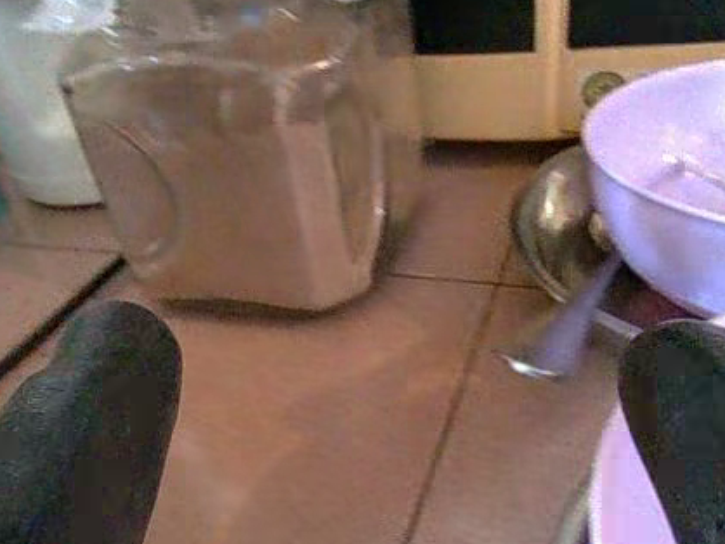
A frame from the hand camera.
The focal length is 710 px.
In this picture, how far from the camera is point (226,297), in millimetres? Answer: 293
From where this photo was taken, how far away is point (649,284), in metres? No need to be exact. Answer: 0.24
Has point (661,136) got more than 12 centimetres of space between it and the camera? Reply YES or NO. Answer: YES.
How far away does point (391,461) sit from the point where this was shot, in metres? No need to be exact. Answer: 0.22
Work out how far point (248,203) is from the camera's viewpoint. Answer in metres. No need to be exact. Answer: 0.26
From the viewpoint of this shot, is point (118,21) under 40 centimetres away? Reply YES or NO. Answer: YES.
